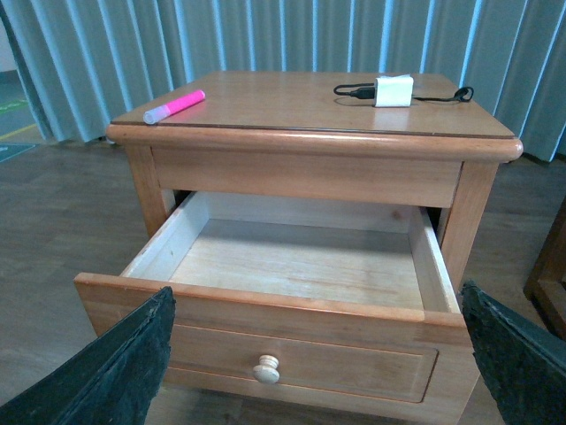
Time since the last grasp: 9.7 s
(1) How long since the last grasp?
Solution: 9.7 s
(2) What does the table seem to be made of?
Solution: It seems to be made of wood.
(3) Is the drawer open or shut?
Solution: Open
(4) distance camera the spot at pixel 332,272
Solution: 484 millimetres
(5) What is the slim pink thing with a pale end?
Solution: It looks like a marker or highlighter pen.
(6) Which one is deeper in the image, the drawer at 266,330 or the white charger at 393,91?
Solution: the white charger
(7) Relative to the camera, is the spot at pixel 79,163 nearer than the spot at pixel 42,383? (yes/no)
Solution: no
